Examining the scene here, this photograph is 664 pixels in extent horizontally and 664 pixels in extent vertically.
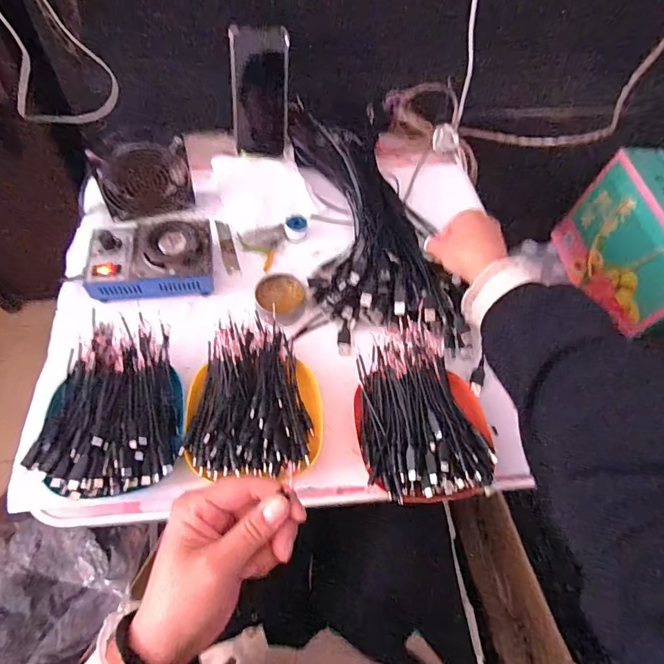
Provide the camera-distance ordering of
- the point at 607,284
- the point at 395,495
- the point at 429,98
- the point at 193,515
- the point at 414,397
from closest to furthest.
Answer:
the point at 193,515, the point at 395,495, the point at 414,397, the point at 429,98, the point at 607,284

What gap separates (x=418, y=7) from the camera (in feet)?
2.043

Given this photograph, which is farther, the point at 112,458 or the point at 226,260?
the point at 226,260

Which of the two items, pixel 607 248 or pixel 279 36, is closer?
pixel 279 36

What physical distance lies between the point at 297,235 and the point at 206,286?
153mm

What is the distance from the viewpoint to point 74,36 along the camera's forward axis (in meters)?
0.534

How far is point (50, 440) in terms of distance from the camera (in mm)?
372

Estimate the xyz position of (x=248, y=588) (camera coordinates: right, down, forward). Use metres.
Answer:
(-0.087, 0.261, 0.422)

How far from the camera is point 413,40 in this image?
646 millimetres

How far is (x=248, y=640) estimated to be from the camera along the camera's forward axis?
0.376 m

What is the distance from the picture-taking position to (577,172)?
0.944m

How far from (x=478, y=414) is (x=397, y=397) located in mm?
88

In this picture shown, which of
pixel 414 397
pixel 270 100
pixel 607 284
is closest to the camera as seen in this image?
pixel 414 397

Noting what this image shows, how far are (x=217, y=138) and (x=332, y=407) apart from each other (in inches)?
18.50

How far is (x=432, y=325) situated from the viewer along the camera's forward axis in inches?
20.65

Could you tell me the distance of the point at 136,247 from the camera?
498mm

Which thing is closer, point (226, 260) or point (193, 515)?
point (193, 515)

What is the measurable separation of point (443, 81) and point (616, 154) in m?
0.408

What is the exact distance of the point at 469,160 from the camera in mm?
734

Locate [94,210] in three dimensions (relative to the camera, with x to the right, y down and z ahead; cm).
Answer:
(-34.8, -17.8, 58.5)

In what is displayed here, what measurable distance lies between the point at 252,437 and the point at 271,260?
0.261m

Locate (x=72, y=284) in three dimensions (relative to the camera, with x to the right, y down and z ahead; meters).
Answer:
(-0.338, -0.062, 0.518)

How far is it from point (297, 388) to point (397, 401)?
0.346ft
